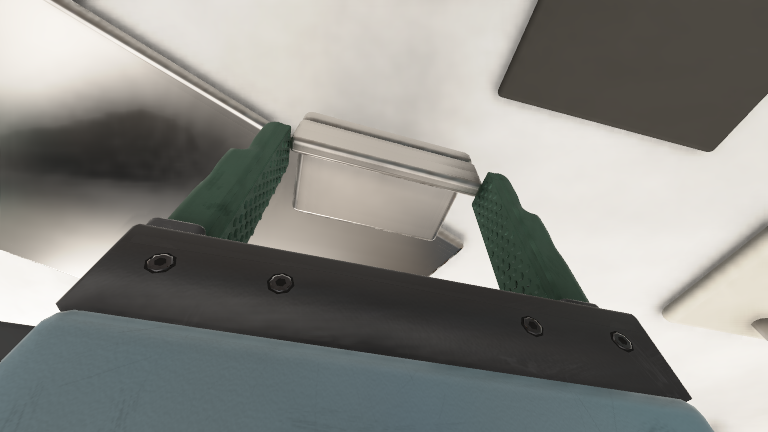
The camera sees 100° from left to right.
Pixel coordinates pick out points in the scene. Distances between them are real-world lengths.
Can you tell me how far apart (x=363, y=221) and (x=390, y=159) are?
0.06 meters

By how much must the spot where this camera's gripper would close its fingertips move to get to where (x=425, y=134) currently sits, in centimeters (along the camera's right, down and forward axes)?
(2.9, -3.8, 8.8)

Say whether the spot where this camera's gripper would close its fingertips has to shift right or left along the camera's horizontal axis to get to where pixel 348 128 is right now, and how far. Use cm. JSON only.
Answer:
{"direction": "left", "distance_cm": 1.9}

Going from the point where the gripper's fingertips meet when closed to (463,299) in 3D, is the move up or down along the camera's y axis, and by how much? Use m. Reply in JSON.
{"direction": "down", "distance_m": 0.040}

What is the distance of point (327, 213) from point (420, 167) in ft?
0.23

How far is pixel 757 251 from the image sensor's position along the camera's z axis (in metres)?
0.28

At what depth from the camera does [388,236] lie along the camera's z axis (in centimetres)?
28.5

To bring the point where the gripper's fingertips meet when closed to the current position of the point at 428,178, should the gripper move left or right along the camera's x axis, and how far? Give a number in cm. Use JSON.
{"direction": "right", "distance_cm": 1.8}

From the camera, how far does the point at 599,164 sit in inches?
9.90

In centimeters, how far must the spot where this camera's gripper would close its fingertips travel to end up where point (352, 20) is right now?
10.8

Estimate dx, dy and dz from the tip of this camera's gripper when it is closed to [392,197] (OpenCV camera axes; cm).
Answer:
(0.3, 1.2, 3.0)

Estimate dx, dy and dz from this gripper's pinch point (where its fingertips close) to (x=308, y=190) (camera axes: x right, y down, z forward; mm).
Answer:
(-44, 8, 29)

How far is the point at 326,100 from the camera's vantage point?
226 mm

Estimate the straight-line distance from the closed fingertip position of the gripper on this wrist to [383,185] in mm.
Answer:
26

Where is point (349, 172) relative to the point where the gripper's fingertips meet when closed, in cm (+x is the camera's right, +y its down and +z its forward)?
(-2.0, -0.1, 2.1)

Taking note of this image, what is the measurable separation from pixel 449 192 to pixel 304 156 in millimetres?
80

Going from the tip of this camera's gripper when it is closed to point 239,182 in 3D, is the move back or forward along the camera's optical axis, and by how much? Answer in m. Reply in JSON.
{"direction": "back", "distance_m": 0.052}

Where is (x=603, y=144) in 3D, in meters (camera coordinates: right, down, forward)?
(0.164, -0.053, 0.241)

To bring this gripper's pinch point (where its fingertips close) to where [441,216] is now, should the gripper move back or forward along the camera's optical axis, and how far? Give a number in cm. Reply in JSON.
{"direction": "forward", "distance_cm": 3.8}

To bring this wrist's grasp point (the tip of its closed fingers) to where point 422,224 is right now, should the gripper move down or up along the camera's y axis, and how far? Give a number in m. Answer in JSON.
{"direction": "down", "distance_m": 0.028}
